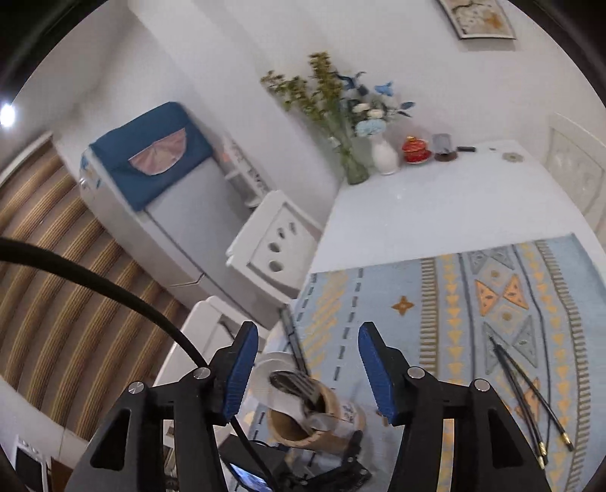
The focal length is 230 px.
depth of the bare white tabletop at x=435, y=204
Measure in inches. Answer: ~21.0 inches
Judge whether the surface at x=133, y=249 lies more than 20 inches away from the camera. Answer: yes
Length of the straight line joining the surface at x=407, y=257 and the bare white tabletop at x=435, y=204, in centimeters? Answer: ~20.2 centimeters
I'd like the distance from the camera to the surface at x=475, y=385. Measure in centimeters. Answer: ~6.1 centimeters
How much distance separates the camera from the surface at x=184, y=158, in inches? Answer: ~34.4 inches
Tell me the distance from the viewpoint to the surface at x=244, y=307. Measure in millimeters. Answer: ~1117 millimeters
